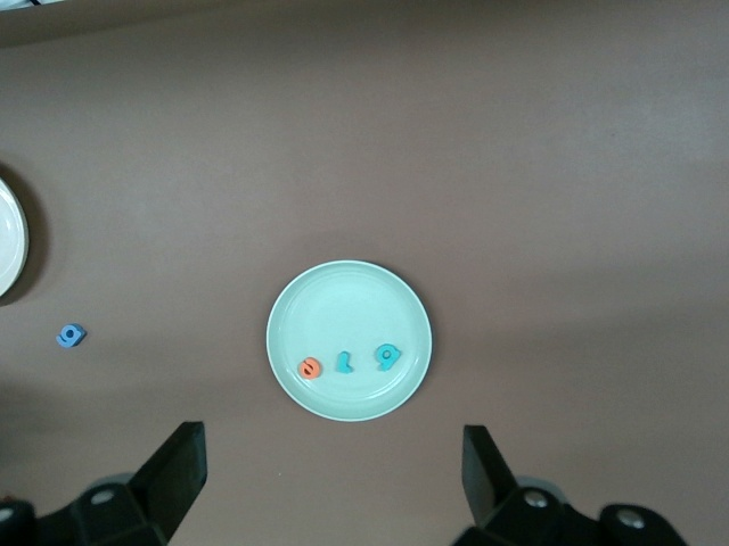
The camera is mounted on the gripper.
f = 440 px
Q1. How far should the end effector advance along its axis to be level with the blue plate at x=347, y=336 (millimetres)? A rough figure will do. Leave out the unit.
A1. 380

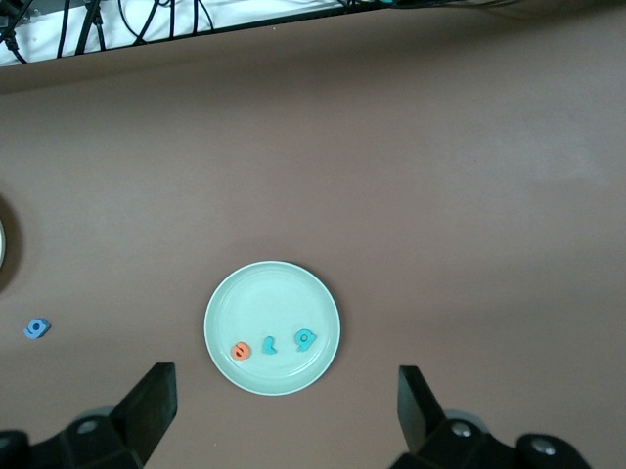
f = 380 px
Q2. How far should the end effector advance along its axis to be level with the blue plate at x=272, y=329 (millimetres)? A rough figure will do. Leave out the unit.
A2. 396

